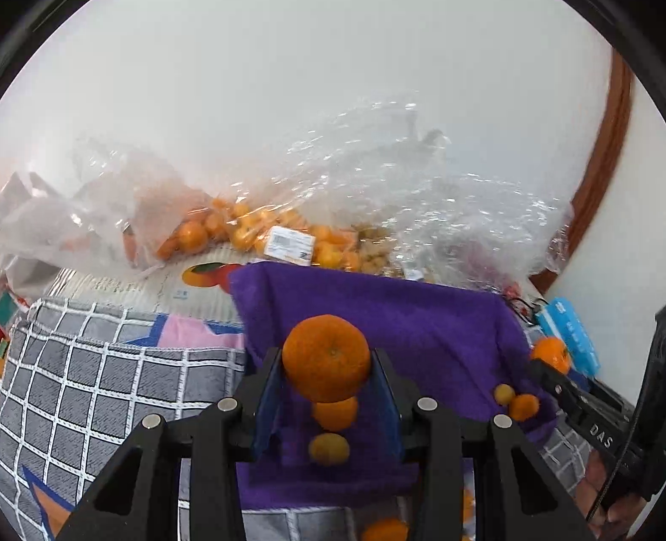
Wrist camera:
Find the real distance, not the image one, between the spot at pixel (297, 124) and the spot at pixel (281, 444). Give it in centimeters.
35.1 centimeters
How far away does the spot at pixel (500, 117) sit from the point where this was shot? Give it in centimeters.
31.4 centimeters
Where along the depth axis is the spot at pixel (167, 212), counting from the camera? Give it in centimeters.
21.3 centimeters
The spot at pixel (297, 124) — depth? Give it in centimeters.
30.4 centimeters
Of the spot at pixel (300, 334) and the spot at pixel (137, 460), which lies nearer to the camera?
the spot at pixel (137, 460)
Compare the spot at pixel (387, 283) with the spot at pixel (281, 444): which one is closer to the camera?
the spot at pixel (281, 444)
